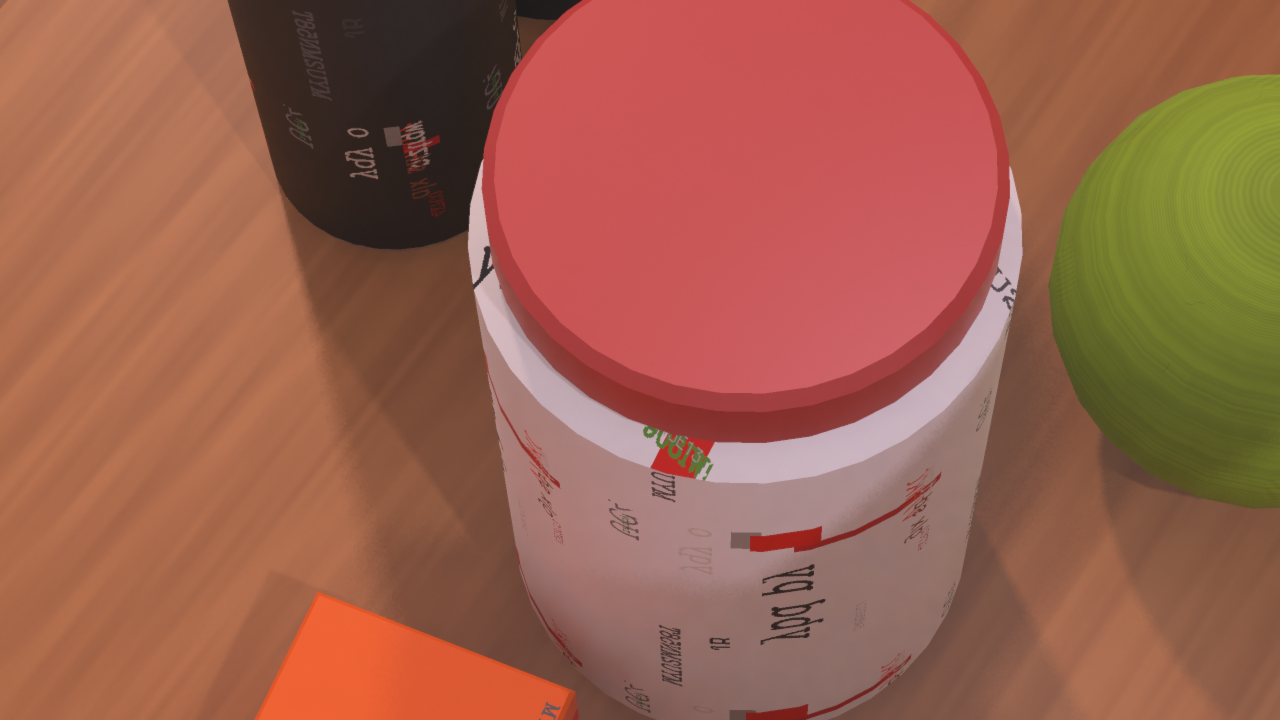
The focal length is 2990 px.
Query: closer to camera: the jar at column 743, row 341 or pixel column 525, row 45?
Result: jar at column 743, row 341
Query: Which is further off, pixel column 12, row 17 or pixel column 823, row 490?
Result: pixel column 12, row 17
Query: Tell me: pixel column 1154, row 203 or pixel column 515, row 367, which is nearer the camera?
Result: pixel column 515, row 367
Query: Say the depth of pixel column 859, row 481. In inches, please. Just the number.
Result: 18
